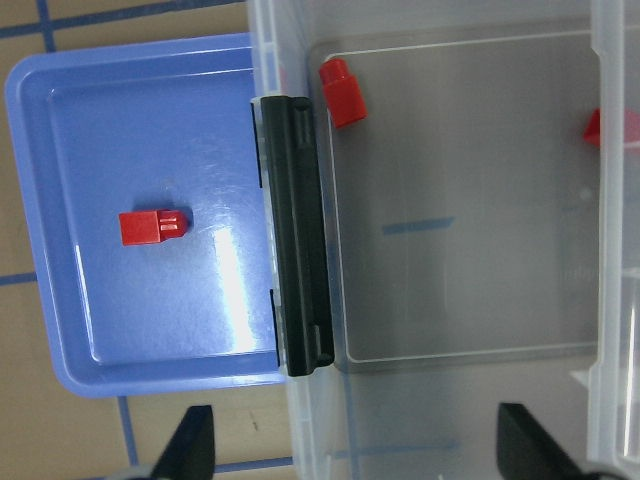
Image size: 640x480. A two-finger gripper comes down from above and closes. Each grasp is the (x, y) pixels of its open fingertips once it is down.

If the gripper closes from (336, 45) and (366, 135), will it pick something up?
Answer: Yes

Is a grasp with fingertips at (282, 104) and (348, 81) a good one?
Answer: No

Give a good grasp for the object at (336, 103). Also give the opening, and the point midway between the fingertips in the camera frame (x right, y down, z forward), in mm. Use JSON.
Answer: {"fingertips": [[313, 104], [367, 84]], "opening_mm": 54, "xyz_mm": [15, -137, 437]}

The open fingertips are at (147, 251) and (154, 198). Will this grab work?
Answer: Yes

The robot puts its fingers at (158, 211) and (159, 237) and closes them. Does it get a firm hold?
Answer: No

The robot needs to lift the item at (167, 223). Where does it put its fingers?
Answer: [[156, 198], [161, 251]]

